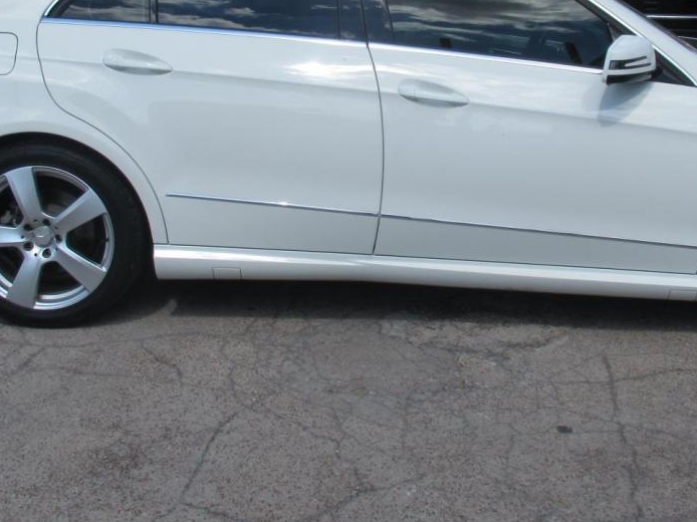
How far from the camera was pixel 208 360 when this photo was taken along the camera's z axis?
402cm

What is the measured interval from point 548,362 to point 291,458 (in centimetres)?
116

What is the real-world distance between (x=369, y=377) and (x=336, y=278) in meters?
0.48

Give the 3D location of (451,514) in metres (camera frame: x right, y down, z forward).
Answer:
(0.29, 0.70, 3.02)

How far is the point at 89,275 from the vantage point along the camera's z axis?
4.19 meters

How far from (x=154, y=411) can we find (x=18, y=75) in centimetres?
140

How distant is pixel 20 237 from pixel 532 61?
2.07 metres

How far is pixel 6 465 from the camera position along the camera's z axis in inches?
129

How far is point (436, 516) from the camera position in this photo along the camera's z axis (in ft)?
9.87

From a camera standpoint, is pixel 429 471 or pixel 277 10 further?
pixel 277 10

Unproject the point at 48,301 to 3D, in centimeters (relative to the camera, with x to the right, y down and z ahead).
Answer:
(-117, 15, 427)

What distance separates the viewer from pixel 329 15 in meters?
4.02

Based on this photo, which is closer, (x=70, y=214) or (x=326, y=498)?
(x=326, y=498)

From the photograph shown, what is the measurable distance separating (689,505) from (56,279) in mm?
2542

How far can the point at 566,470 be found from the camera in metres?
3.24

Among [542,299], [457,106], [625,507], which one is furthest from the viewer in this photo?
[542,299]

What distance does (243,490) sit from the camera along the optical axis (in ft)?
10.3

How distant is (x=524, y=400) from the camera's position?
3696 millimetres

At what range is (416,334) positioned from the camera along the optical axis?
426 centimetres

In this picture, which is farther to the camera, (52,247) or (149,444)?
(52,247)

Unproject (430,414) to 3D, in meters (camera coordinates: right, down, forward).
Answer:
(0.27, 0.50, 3.60)

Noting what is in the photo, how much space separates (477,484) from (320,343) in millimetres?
1170

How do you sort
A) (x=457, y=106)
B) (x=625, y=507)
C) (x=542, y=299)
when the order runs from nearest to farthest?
(x=625, y=507) < (x=457, y=106) < (x=542, y=299)
